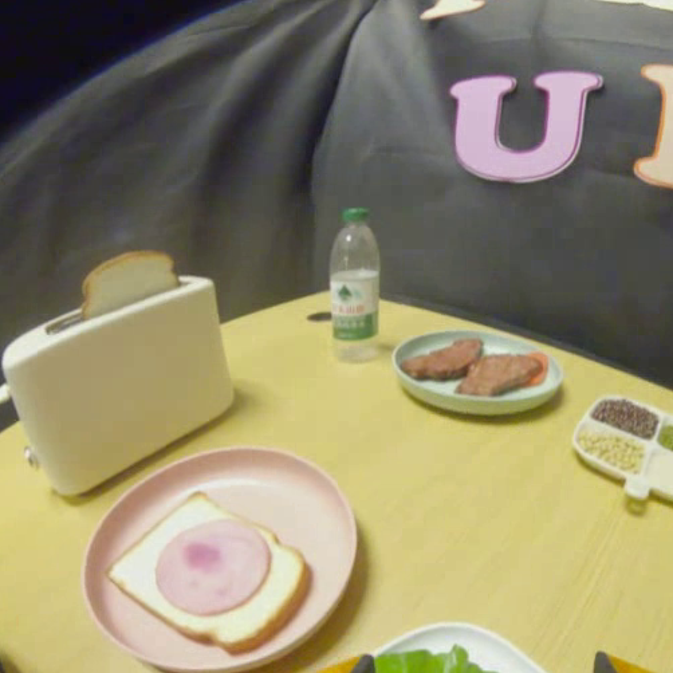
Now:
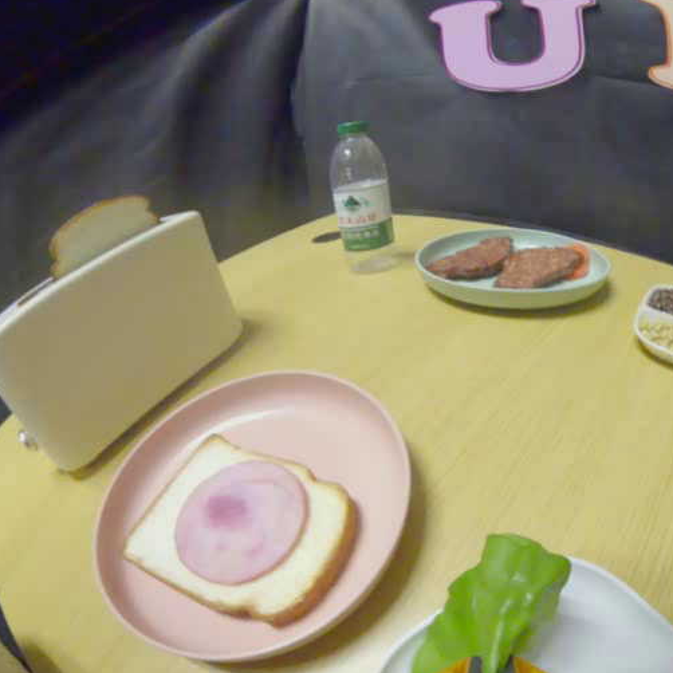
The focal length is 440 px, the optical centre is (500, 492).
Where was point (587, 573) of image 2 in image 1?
[494, 643]
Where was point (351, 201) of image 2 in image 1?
[345, 291]
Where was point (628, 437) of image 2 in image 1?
[547, 535]
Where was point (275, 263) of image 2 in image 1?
[272, 334]
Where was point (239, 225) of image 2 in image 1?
[247, 283]
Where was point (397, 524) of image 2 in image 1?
[340, 587]
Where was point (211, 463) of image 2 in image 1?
[194, 515]
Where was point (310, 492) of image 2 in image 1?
[273, 553]
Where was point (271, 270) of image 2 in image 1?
[268, 341]
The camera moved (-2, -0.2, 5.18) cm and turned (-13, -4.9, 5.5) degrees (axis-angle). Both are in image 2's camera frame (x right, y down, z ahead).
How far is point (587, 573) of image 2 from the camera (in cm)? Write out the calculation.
Match in image 1: (494, 643)
Lens distortion: too large to triangulate
Depth ≈ 21.3 cm
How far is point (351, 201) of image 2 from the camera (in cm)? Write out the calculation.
Match in image 1: (345, 291)
Lens distortion: too large to triangulate
Depth ≈ 34.8 cm
